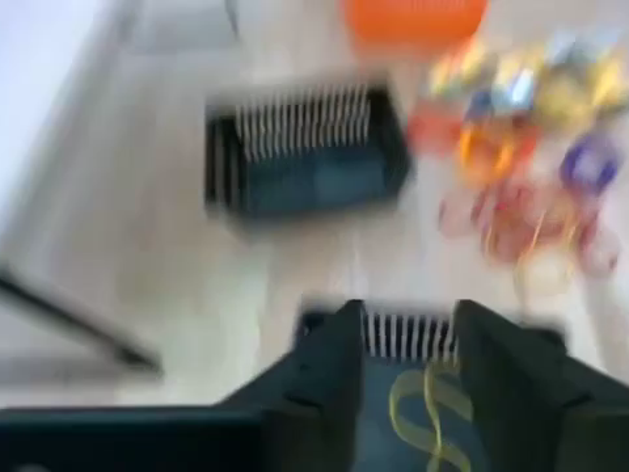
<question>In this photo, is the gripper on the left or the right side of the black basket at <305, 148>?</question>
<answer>right</answer>
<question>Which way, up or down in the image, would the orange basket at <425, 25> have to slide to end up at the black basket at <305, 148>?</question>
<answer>down</answer>
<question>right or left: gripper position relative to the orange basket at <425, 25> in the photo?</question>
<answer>left</answer>
